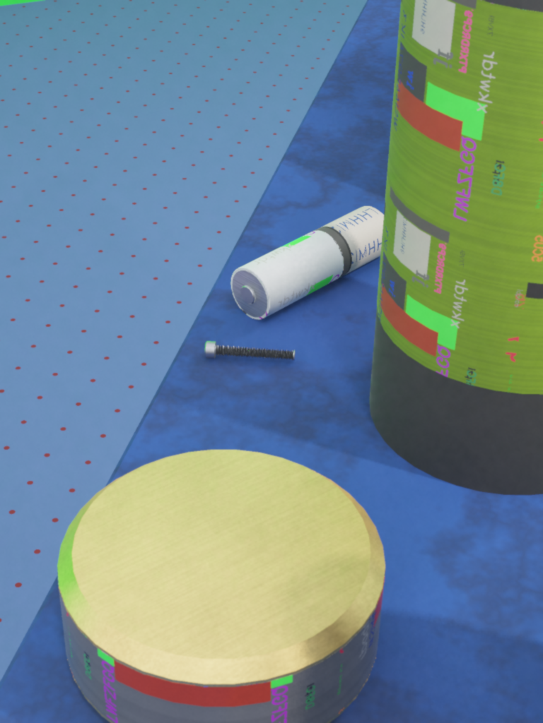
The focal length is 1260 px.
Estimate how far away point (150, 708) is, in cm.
30.3
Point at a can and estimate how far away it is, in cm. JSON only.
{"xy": [221, 593], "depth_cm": 31.2}
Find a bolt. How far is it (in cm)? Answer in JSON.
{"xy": [242, 351], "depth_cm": 45.0}
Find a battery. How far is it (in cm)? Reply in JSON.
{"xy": [308, 263], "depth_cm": 47.5}
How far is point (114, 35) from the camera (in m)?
2.728
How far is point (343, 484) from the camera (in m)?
0.399
